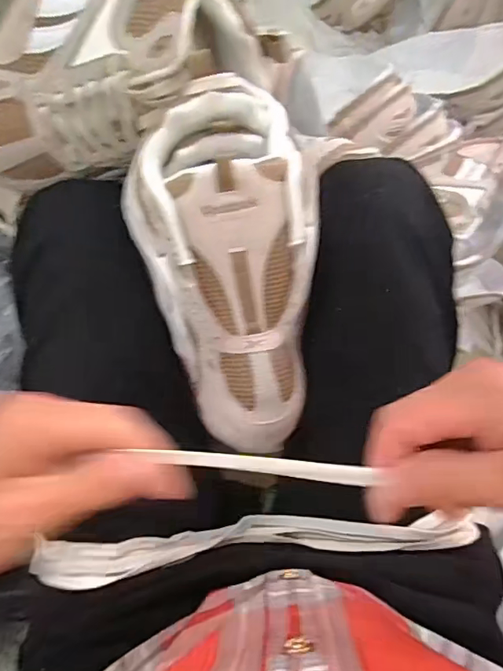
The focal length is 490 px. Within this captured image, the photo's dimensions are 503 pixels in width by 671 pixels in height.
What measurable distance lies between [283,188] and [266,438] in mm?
175

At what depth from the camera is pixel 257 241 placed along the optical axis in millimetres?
306

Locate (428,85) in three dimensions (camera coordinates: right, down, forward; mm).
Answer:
(298, -420, 815)

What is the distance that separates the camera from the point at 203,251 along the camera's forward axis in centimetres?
30.4

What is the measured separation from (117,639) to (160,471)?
18.9 centimetres

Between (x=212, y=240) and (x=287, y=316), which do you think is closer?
(x=212, y=240)

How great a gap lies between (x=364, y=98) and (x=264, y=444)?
0.470 m

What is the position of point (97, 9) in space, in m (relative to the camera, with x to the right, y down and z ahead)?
(-0.100, -0.211, 0.314)

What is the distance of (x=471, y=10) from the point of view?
75.6cm

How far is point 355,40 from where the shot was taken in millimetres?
875

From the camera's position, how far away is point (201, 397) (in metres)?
0.377

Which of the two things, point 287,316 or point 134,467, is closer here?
point 134,467

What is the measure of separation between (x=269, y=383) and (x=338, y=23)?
0.802 m

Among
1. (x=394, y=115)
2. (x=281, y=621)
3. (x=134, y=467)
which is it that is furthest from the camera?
(x=394, y=115)

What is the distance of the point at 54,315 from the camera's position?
375mm

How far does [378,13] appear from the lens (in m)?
0.820

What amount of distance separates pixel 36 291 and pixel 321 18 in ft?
2.600

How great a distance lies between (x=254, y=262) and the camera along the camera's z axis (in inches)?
12.26

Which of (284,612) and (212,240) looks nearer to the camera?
(284,612)

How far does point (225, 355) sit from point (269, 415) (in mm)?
53

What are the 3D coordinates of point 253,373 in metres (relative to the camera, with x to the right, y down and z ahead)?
(0.001, 0.027, 0.341)

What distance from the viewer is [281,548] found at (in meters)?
0.369

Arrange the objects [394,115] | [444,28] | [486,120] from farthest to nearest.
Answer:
[444,28] → [486,120] → [394,115]
